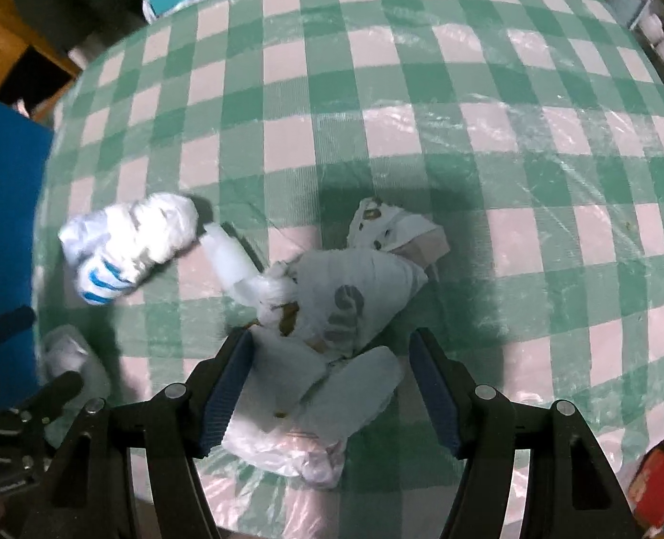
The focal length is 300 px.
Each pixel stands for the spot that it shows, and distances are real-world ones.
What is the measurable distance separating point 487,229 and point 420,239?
0.135 ft

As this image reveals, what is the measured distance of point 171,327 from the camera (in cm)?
14.6

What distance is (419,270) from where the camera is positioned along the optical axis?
0.373 ft

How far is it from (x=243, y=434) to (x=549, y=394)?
14.9 cm

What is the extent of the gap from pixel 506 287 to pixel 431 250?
0.045m

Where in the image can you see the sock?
[69, 363]

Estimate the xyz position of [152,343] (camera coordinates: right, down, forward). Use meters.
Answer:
(-0.104, 0.044, 0.146)

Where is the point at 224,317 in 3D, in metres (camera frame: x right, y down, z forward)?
(-0.055, 0.025, 0.142)

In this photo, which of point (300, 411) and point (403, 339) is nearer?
point (300, 411)

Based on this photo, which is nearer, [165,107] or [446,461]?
[446,461]

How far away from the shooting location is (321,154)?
144 millimetres

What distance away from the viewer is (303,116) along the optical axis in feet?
0.478

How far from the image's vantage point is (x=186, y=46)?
155mm

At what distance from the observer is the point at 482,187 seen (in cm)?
12.9

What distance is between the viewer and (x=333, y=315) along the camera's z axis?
0.359 feet

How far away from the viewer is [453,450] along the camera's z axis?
0.207 feet

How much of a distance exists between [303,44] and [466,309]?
0.588ft

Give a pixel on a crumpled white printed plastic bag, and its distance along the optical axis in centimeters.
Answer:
[330,332], 11.0 centimeters

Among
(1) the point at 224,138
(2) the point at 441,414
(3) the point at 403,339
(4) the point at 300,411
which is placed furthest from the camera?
(1) the point at 224,138
